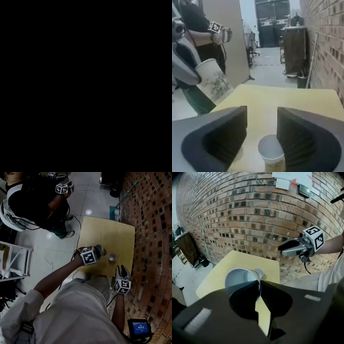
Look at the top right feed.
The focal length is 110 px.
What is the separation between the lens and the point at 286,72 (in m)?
2.11

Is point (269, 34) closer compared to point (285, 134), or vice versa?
point (285, 134)

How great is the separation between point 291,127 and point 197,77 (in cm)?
18.6

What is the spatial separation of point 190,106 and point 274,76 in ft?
6.06

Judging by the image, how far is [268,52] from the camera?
4.66 m

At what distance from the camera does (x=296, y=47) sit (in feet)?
5.89

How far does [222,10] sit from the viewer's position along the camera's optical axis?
146.5cm

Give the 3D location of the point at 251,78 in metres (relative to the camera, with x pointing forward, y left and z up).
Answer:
(2.489, 0.156, 0.167)

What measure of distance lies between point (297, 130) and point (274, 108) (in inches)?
17.50

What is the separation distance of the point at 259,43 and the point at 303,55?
3.89 meters

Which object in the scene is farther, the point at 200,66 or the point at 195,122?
the point at 200,66

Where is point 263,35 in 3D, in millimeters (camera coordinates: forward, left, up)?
(5044, -266, 2571)

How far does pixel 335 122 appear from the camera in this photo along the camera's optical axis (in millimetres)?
67

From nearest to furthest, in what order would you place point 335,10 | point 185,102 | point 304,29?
point 335,10 → point 304,29 → point 185,102

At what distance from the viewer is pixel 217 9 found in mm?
1376

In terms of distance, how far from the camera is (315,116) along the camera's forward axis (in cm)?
8.3

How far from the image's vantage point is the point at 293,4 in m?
3.86

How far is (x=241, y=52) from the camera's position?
213.9 centimetres

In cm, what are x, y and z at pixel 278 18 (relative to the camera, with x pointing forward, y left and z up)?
(448.0, -100.3, 323.1)

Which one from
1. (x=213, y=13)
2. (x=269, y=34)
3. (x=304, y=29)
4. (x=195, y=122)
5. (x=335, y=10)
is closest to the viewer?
(x=195, y=122)

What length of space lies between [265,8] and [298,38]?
156.03 inches

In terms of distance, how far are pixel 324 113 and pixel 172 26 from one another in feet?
1.91

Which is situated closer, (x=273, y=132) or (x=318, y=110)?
(x=273, y=132)
